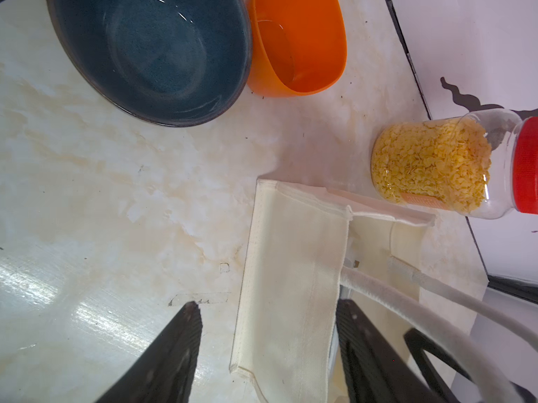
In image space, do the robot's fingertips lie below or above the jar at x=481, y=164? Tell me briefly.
In the photo, the robot's fingertips are below the jar at x=481, y=164.
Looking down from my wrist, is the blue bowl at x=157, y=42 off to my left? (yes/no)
yes
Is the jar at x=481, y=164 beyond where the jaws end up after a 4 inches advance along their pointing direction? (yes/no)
yes
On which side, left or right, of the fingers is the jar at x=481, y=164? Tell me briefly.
From what I can see, right.
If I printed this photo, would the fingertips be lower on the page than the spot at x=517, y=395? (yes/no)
No.
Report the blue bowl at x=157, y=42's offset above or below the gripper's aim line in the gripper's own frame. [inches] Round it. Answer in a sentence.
Shift 4 inches up.
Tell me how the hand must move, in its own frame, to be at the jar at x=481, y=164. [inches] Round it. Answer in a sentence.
It's 11 inches right, 1 inch down and 8 inches forward.
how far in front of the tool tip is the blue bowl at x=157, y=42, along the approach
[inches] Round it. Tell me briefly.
Approx. 8 inches.
